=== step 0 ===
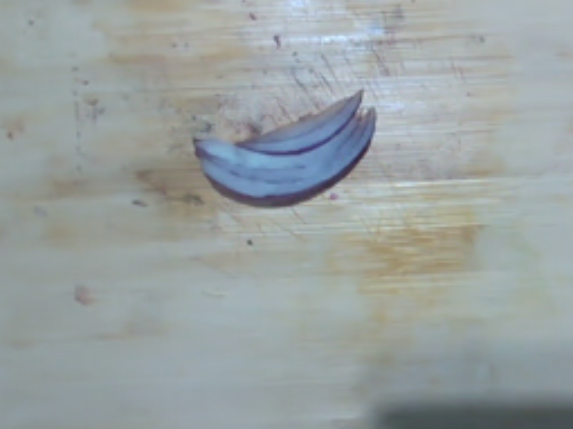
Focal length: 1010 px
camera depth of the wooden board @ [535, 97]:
40.0 cm
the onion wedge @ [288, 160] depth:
40.4 cm
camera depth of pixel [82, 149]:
41.6 cm
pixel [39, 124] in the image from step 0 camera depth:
41.7 cm
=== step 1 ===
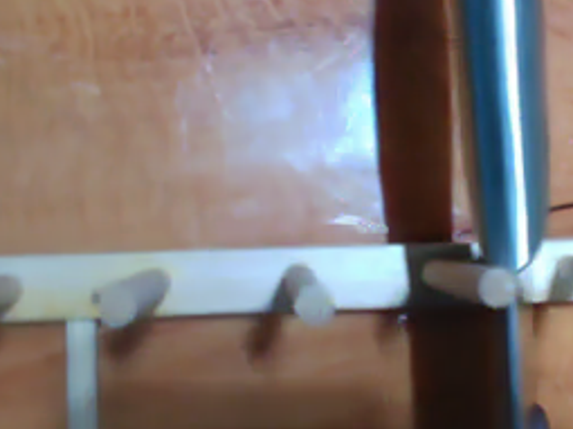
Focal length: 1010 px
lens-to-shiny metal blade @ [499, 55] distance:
22.8 cm
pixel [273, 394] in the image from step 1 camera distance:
32.4 cm
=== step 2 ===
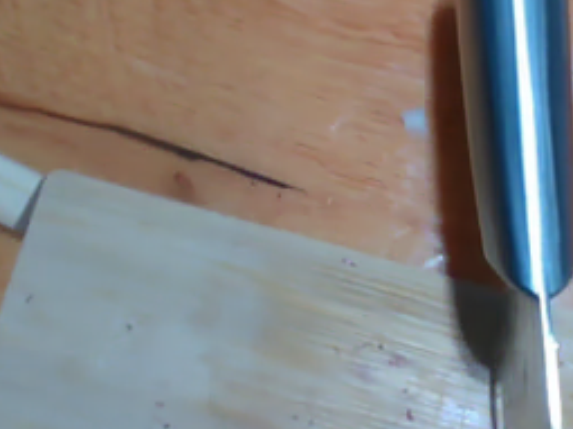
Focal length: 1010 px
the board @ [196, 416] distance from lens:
30.2 cm
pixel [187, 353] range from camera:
30.6 cm
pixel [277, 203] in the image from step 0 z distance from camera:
40.5 cm
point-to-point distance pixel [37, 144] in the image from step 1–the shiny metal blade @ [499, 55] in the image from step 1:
16.1 cm
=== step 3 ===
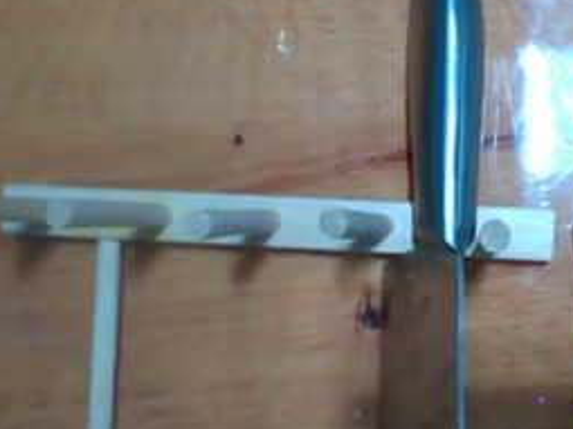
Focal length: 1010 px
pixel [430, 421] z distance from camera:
32.8 cm
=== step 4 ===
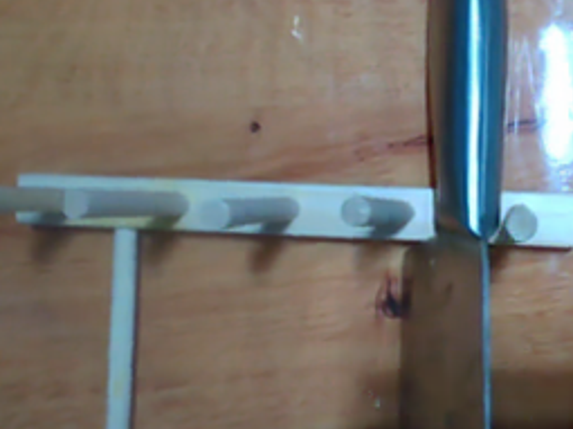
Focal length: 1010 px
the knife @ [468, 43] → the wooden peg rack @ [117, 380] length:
18.0 cm
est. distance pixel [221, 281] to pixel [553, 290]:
12.2 cm
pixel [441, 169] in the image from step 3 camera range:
32.2 cm
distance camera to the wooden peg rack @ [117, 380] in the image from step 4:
38.2 cm
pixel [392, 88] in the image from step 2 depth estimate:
33.0 cm
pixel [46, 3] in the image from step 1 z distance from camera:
32.9 cm
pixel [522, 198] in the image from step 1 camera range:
22.9 cm
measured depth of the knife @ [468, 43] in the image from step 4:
31.1 cm
